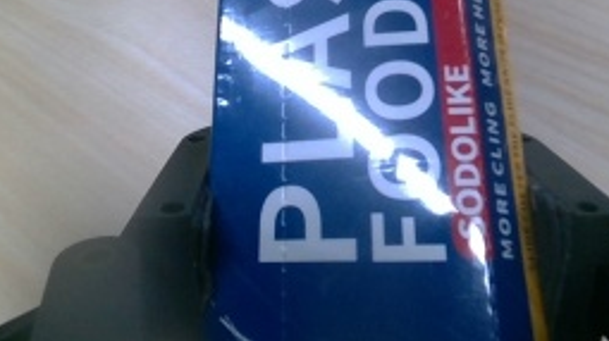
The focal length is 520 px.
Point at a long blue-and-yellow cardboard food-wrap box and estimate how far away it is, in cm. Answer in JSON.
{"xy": [373, 323], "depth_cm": 6.9}
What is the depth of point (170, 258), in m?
0.071
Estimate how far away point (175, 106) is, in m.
0.201
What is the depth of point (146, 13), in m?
0.215
